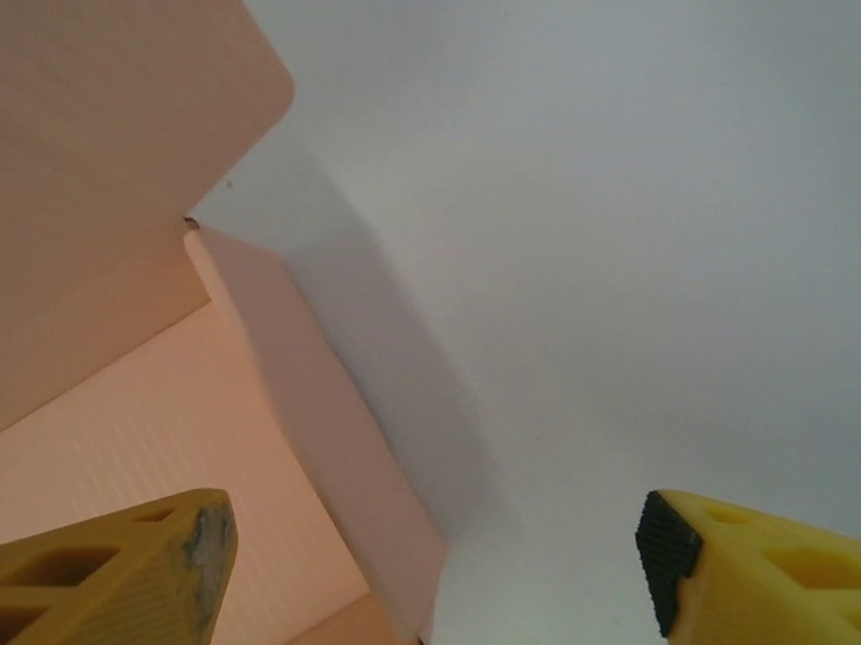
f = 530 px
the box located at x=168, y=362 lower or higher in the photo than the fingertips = higher
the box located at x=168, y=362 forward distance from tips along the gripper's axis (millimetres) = 71
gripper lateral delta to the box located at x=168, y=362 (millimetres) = left 83
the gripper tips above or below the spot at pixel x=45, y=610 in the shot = above
